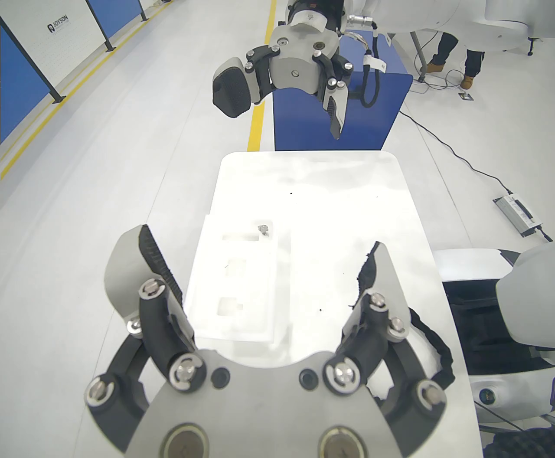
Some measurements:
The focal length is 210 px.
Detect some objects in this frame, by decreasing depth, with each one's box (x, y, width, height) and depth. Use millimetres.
brown shoe: [426, 62, 18, 11]; 2008 mm
brown shoe: [460, 75, 14, 15]; 1859 mm
small metal part: [139, 279, 26, 21]; 84 mm
small metal part: [126, 316, 17, 23]; 78 mm
small metal part: [85, 377, 29, 30]; 60 mm
small metal part: [299, 369, 20, 22]; 59 mm
small metal part: [211, 367, 19, 22]; 58 mm
small metal part: [416, 380, 31, 31]; 58 mm
small metal part: [169, 353, 34, 38]; 57 mm
small metal part: [325, 357, 35, 37]; 56 mm
small metal part: [160, 424, 49, 34]; 47 mm
small metal part: [319, 426, 47, 32]; 46 mm

